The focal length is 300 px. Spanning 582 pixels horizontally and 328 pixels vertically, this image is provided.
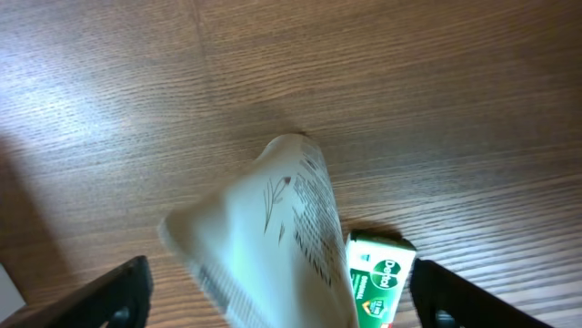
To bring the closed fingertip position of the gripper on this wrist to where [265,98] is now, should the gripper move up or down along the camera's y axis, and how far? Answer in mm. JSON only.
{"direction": "up", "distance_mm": 89}

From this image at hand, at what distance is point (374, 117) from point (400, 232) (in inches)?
4.31

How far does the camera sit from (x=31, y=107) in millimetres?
254

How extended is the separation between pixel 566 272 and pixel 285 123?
0.988ft

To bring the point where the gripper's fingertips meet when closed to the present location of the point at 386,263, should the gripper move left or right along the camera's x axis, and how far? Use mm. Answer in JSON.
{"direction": "right", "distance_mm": 84}

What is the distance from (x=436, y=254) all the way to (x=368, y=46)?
19.9 cm

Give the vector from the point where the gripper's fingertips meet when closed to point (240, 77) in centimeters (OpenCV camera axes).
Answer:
(-4.0, -10.6, 15.1)

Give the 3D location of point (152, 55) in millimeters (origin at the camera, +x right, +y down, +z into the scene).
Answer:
(-113, -90, 243)

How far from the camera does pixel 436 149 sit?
0.256m

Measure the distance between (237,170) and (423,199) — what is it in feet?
0.554

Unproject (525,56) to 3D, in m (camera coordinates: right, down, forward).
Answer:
(0.194, -0.087, 0.239)

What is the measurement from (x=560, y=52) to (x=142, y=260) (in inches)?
12.88

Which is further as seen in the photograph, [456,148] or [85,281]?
[85,281]

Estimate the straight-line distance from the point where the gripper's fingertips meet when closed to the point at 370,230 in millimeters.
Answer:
196

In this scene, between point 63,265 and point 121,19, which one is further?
point 63,265

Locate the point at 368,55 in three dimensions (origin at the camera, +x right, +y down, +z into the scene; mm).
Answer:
(66, -88, 241)

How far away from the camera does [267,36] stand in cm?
23.9

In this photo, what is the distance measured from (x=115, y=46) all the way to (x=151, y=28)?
3.4 cm

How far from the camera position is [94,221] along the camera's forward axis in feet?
0.903

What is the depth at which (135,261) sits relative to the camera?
8.6 centimetres

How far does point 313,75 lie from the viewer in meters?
0.245

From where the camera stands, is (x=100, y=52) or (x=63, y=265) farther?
(x=63, y=265)

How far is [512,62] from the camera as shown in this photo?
0.787 feet

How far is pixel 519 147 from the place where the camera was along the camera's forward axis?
25.4 centimetres

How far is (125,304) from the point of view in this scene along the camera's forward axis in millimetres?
79
